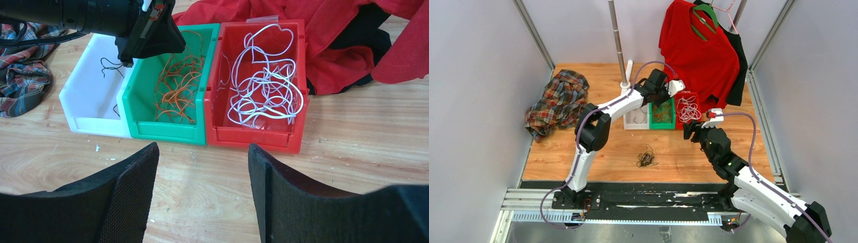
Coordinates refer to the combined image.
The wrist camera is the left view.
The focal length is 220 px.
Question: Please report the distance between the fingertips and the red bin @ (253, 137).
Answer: 139 millimetres

